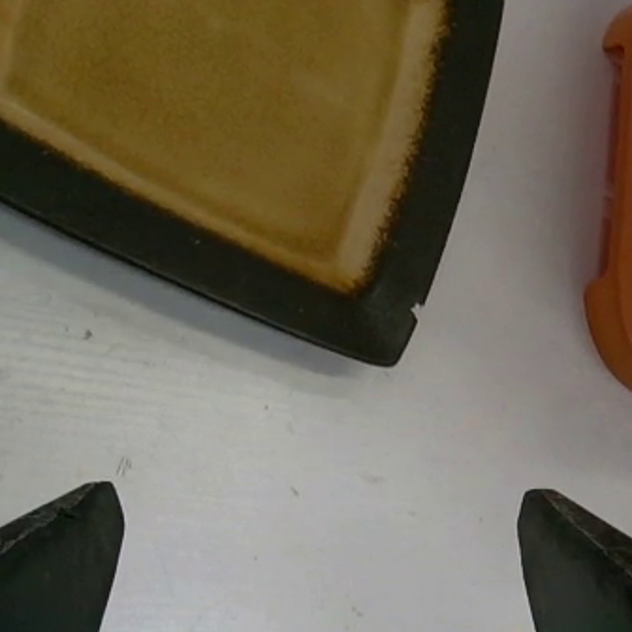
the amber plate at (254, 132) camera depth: 271 millimeters
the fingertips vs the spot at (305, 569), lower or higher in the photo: Higher
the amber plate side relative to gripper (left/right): Left
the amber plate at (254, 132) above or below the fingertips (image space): Above
